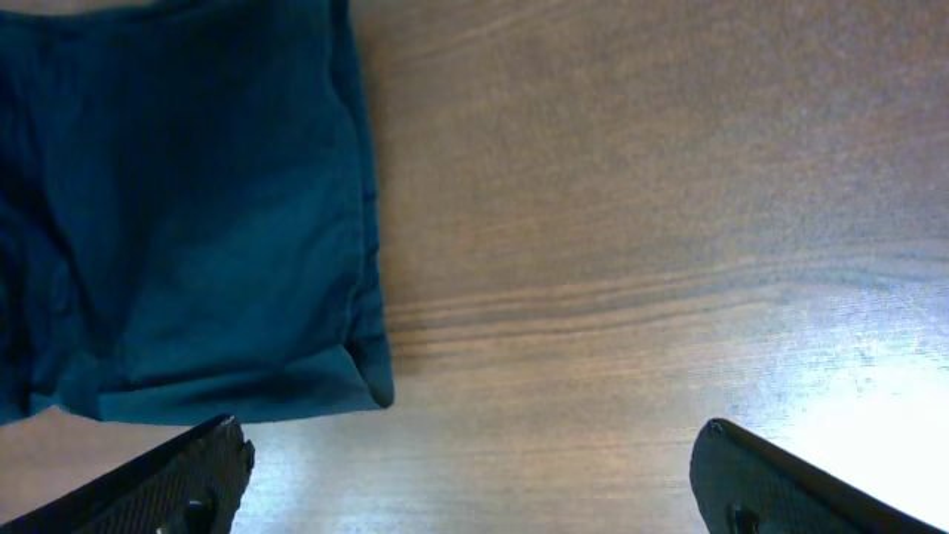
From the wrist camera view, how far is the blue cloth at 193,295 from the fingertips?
0.329 metres.
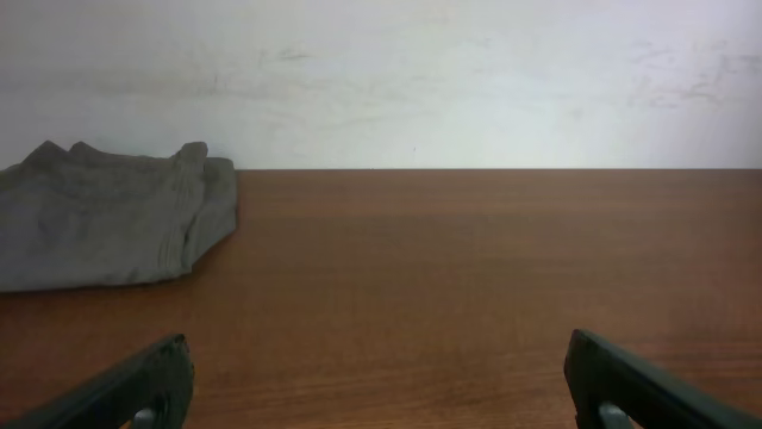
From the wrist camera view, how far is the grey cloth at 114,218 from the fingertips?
0.434 metres.
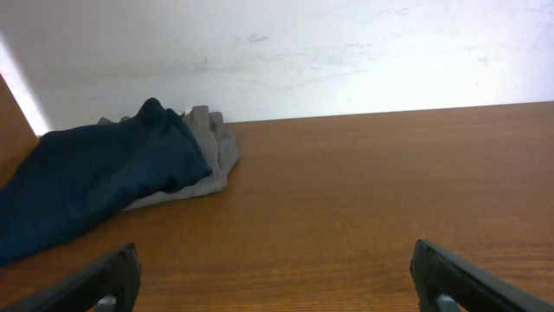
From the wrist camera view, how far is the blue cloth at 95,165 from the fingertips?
0.402 metres.
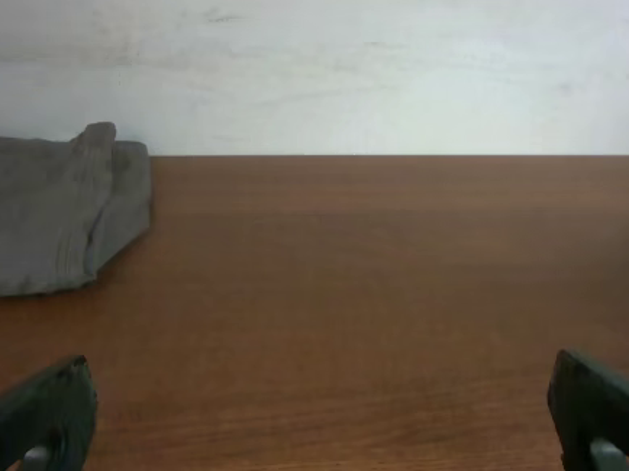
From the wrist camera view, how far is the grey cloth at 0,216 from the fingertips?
0.432 metres.
